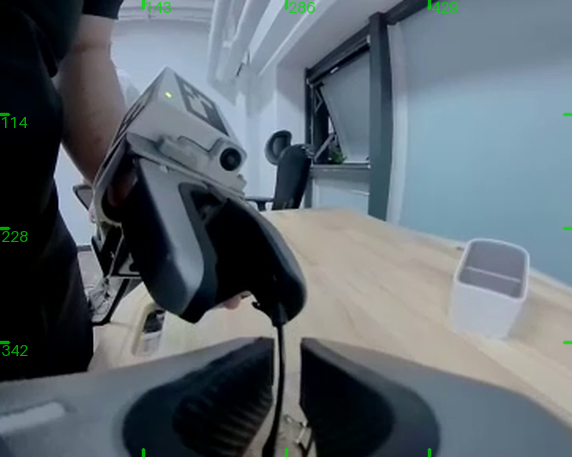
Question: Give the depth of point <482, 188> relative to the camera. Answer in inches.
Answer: approximately 31.6 inches

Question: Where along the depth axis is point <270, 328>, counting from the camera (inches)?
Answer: approximately 11.5 inches

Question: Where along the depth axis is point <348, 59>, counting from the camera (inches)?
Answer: approximately 54.8 inches

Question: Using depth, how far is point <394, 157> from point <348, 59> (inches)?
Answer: approximately 31.5 inches

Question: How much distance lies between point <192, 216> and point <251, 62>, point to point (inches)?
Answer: approximately 108.5 inches

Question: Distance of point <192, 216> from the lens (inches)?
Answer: approximately 4.3 inches

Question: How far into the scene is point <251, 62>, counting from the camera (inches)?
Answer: approximately 86.9 inches

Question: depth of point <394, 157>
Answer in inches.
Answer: approximately 48.2 inches

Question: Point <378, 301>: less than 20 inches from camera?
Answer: yes

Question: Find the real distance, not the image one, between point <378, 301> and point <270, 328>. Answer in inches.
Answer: approximately 6.6 inches

